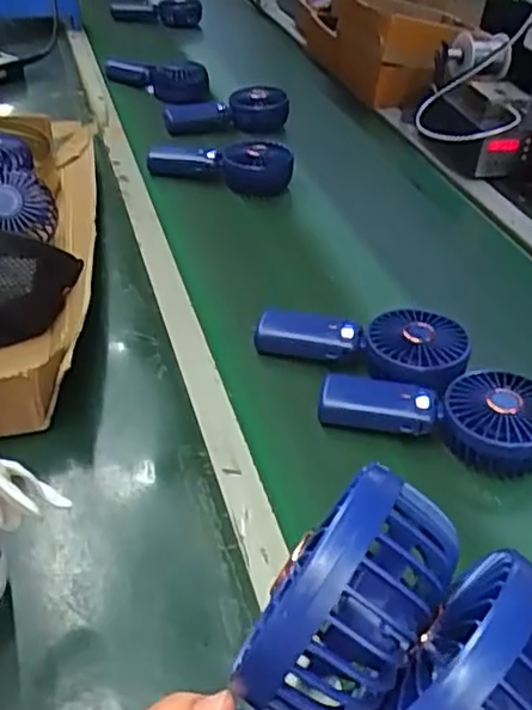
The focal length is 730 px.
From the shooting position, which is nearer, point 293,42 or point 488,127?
point 488,127

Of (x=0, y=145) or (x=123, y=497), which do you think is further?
(x=0, y=145)

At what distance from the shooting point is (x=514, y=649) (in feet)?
0.700

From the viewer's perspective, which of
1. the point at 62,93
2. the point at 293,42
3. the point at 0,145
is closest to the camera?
the point at 0,145

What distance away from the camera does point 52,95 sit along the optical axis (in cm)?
102.6

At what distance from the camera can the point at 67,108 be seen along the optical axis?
1.005 metres

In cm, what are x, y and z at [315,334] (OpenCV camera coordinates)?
(4.3, -1.8, 64.1)

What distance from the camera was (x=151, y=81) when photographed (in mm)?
1073

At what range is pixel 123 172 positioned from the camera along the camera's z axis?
876 millimetres

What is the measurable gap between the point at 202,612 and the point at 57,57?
37.20 inches

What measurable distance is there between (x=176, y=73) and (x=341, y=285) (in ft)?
1.411

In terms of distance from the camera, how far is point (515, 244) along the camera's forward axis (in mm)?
832

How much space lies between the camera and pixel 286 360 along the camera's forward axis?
0.649m

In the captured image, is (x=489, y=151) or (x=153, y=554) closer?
(x=153, y=554)

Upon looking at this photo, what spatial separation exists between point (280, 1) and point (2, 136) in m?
0.890

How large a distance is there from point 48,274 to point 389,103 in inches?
28.45

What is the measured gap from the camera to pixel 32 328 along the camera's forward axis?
0.620 metres

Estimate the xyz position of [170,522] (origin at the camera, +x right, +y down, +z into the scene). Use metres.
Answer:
(-0.063, 0.111, 0.484)

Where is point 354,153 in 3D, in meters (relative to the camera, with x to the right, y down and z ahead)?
(0.115, -0.263, 0.953)

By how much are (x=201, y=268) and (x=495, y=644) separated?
74.1 centimetres

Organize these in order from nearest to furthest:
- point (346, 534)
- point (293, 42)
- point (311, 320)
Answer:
point (346, 534) → point (311, 320) → point (293, 42)

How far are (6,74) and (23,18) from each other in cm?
20.6

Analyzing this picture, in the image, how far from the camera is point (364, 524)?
0.224m
